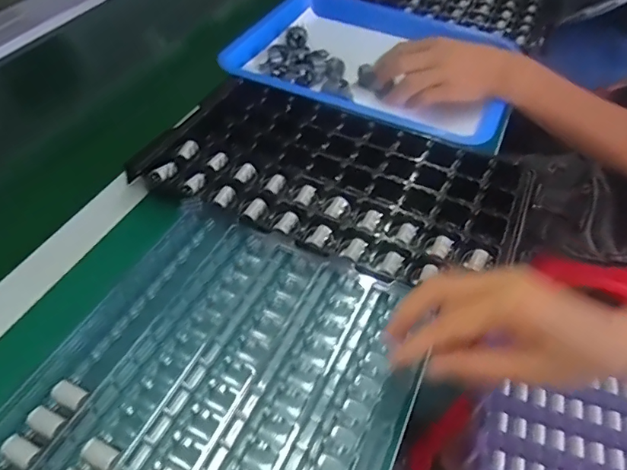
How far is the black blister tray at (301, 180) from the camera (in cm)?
47.1
